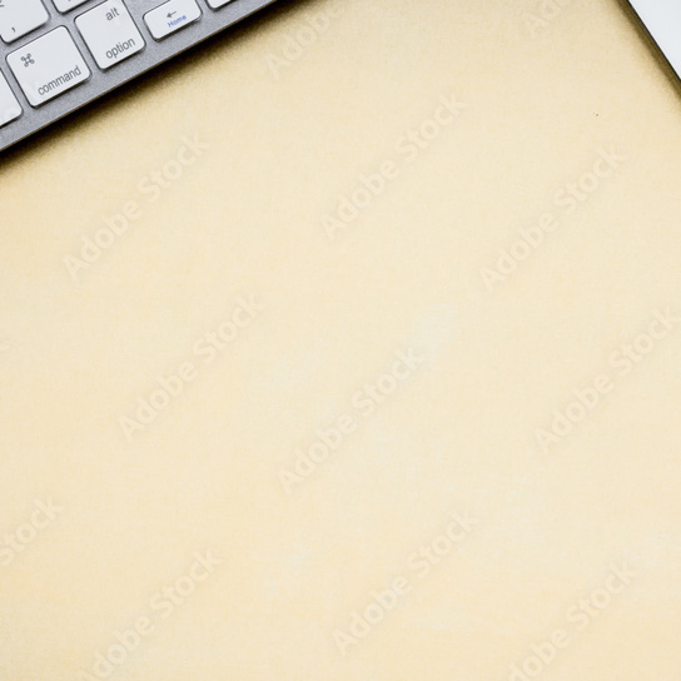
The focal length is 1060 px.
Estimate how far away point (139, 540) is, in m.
0.34
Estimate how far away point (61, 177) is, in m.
0.34
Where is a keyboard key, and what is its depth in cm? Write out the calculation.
Pixel: (48, 66)
Opposite edges: (18, 81), (78, 51)
Size in pixels = √((78 - 18)² + (81 - 51)²) = 67 px
Physical size ≈ 2.0 cm
Distance from the camera = focal length · physical size / size in pixels = 1060 · 2.0 / 67 = 31.6 cm
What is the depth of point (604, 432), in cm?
33.3
